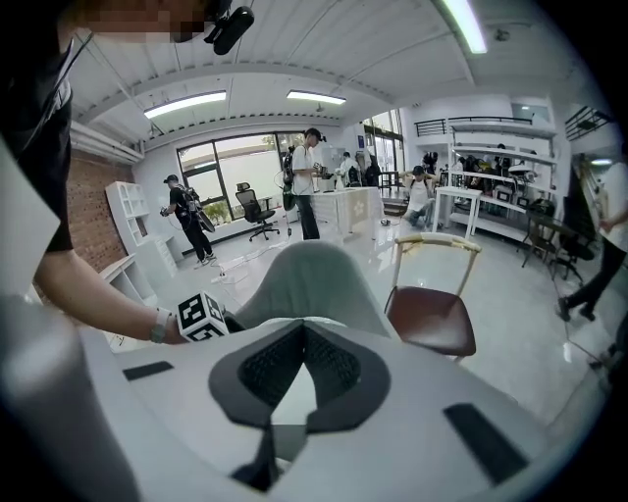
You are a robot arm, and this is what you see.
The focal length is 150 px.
The 3D distance between point <207, 157> and point <410, 217> comes to 446 cm.
The 3D distance between point <292, 237> and point <215, 222> comes to 218 cm.
The 3D distance between point <424, 340> and point <177, 310> comes to 73 cm.
For point <292, 237> versus point <235, 164>, the deeper object is point <235, 164>.
